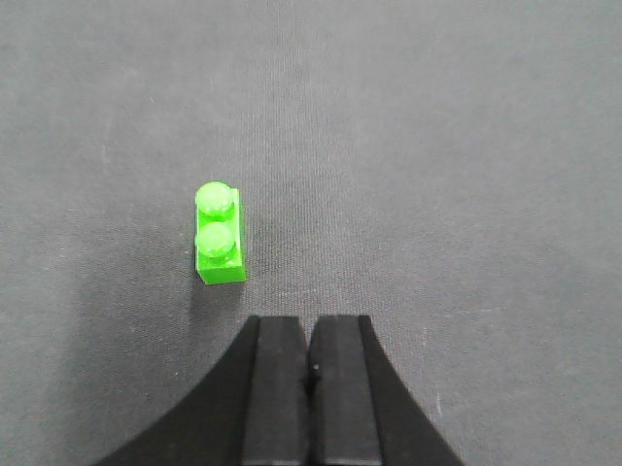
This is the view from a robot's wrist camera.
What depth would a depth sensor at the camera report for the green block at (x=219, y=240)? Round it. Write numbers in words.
Thirty-two centimetres.
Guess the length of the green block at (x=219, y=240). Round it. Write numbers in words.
Seven centimetres.
